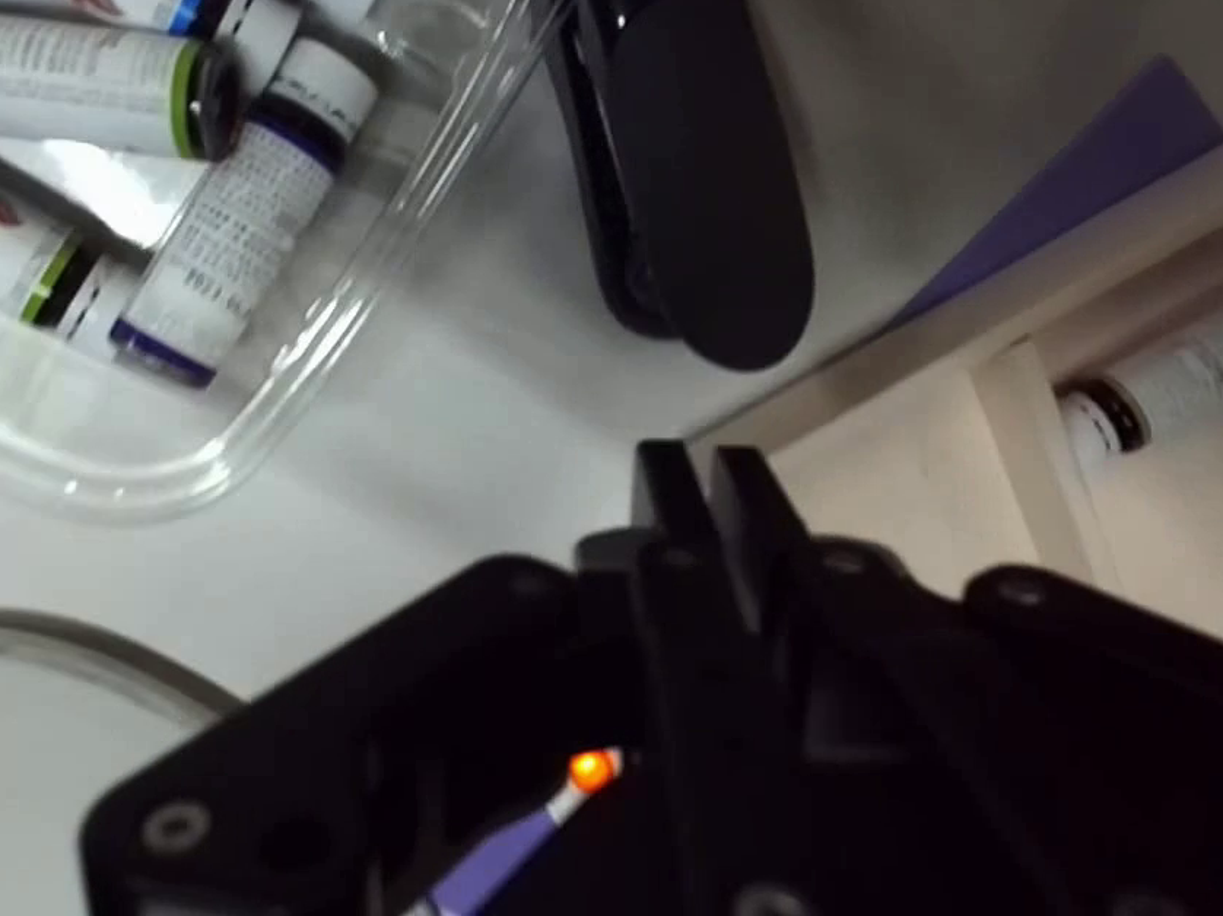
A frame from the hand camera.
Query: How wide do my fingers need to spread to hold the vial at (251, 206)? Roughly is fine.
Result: roughly 2 cm
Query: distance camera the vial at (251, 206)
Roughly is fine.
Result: roughly 23 cm
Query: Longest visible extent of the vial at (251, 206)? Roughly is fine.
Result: roughly 8 cm
